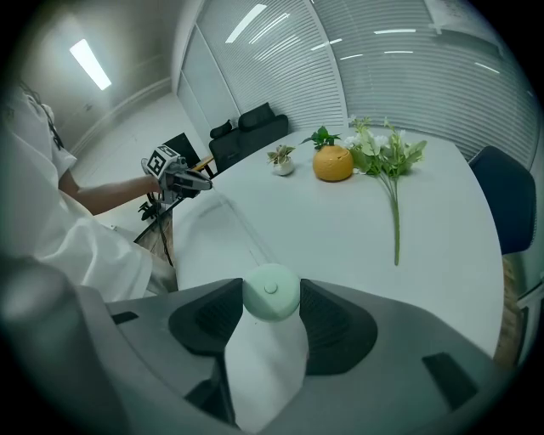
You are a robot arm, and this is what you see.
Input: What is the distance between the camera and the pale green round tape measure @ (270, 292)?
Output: 95 mm
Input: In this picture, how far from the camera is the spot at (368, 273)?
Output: 132 mm
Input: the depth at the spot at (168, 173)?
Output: 275 mm
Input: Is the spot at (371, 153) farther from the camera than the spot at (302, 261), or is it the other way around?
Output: The spot at (371, 153)
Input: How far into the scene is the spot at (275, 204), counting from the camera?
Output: 302 mm
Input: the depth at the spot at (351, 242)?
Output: 170 mm
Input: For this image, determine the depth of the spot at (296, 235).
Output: 217 mm
